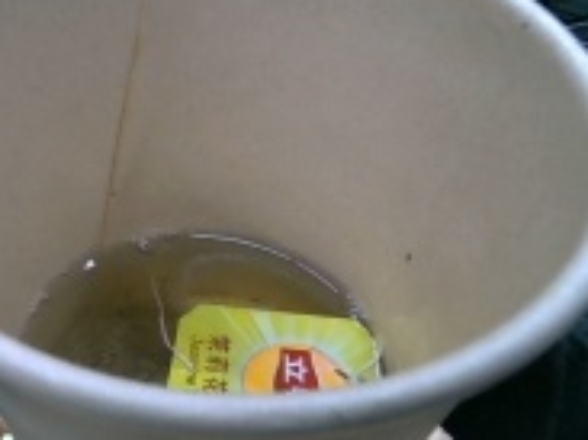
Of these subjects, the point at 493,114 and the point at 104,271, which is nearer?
the point at 493,114

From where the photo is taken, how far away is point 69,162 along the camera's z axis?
109mm

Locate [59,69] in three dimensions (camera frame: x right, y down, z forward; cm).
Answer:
(-3.2, -2.1, 9.2)

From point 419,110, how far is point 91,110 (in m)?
0.05

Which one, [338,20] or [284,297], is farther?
[284,297]

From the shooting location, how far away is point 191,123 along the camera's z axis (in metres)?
0.12

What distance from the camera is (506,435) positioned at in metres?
0.09

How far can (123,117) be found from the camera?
0.11 metres

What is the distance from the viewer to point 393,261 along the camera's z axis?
113 mm

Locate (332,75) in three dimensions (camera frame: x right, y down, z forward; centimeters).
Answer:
(0.5, -2.1, 10.3)

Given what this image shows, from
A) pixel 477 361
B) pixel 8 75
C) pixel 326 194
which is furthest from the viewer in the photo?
pixel 326 194

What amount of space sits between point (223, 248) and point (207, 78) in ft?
0.14

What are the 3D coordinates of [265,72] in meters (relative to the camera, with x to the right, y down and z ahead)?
(-0.005, -0.023, 0.109)

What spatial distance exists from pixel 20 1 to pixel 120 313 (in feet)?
0.20

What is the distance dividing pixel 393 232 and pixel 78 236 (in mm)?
57

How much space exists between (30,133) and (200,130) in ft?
0.12

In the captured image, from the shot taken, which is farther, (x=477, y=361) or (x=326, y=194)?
(x=326, y=194)

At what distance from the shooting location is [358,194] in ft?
0.38

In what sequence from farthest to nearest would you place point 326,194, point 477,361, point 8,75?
1. point 326,194
2. point 8,75
3. point 477,361

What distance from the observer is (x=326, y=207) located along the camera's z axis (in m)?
0.12

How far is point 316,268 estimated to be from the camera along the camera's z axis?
0.14 metres

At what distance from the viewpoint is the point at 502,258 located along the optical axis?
8.5 cm

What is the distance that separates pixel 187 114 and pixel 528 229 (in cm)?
5.9
